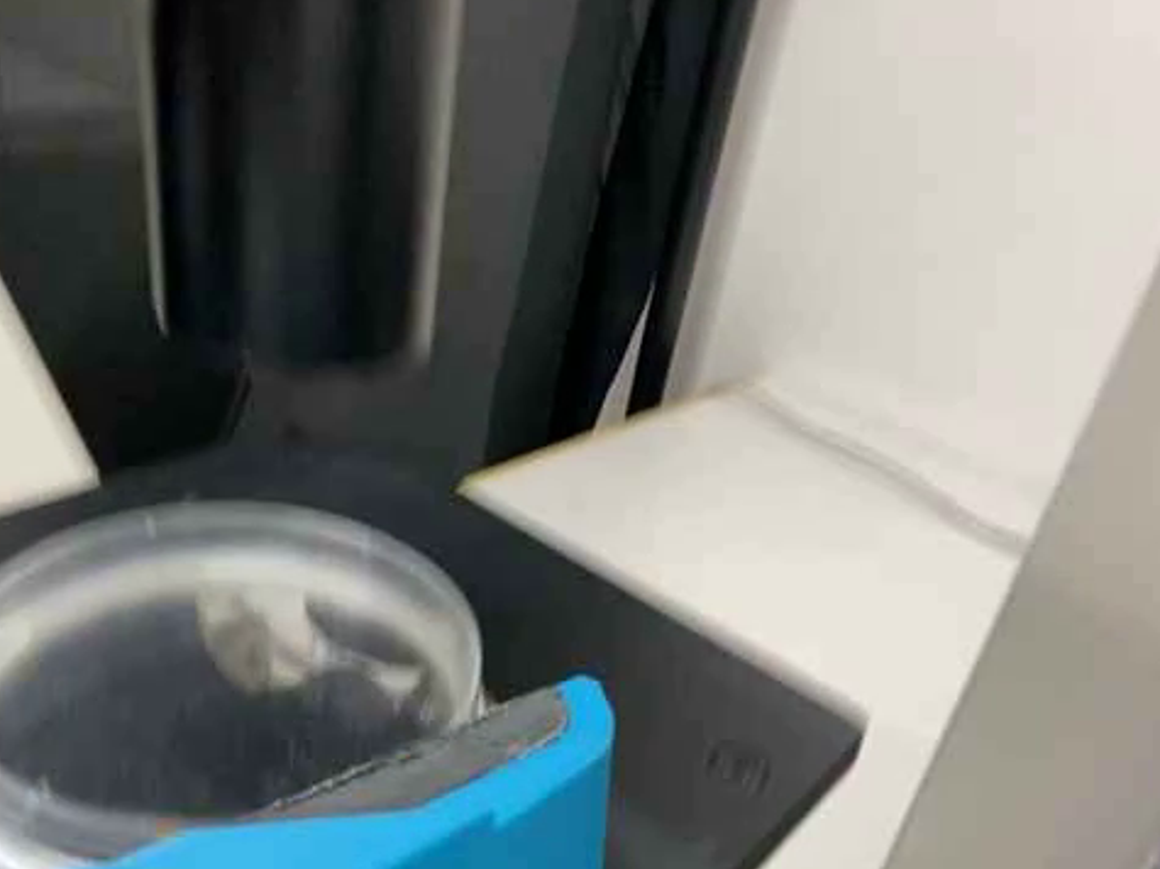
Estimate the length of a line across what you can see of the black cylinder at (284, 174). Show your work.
Physical span ~ 4.2 cm
Opposite edges: (152, 174), (445, 174)
Span in pixels = 445 - 152 = 293 px
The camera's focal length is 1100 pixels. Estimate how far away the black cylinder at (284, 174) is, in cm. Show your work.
Depth = focal length * physical span / span in pixels = 1100 * 4.2 / 293 = 15.8 cm
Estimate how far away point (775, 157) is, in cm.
89.8
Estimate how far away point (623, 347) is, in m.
0.961
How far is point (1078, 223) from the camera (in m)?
0.779
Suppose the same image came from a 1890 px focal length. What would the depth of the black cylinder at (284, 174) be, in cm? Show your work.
Depth = focal length * physical span / span in pixels = 1890 * 4.2 / 293 = 27.1 cm
